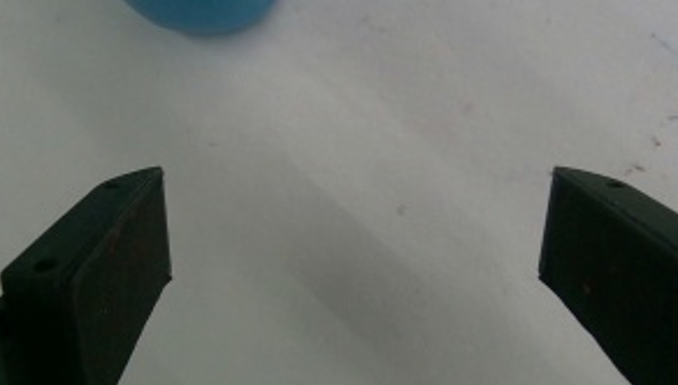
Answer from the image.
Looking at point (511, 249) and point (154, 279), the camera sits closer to point (154, 279).
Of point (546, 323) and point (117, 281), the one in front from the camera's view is point (117, 281).
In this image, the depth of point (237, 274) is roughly 0.15 m.
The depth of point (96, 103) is 0.15 m.
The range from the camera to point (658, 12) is 0.15 m.
